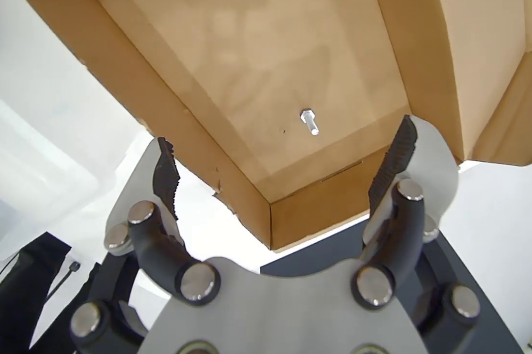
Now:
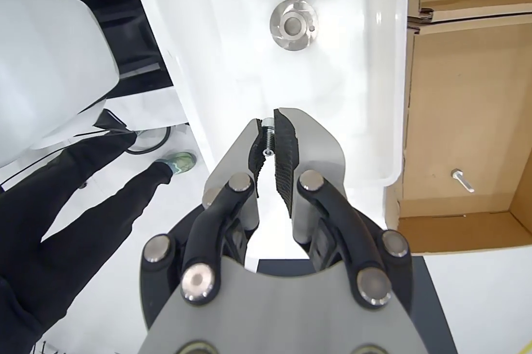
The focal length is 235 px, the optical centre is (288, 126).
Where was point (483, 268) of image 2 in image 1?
[499, 183]
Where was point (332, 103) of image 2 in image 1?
[79, 97]
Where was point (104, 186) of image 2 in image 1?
hidden
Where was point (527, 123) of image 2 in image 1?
[358, 1]
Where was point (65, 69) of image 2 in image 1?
out of view
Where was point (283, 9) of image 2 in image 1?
out of view
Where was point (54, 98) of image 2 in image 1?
out of view
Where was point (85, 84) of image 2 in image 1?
out of view
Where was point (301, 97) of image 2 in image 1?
[41, 108]
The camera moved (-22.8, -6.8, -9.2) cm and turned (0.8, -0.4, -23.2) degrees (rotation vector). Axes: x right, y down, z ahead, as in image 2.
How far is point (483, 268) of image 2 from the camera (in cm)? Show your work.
In image 1: (499, 183)
Lens distortion: too large to triangulate
Depth by eye ≈ 146.5 cm
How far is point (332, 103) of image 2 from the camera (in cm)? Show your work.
In image 1: (79, 97)
Lens distortion: small
Without the rotation = (79, 97) rotated by (-0.8, 0.4, 23.2) degrees = (110, 22)
Parallax in x = 110 − 332 = -222 px
Pixels from centre = 110 − 288 = -178 px
Depth = (focal length × move right − pixels from centre × move ahead) / parallax = (235 × (-22.8) − (-178) × (-9.2)) / (-222) = (-5358 − 1637.6) / (-222) = -6995.6 / (-222) = 31.5 cm
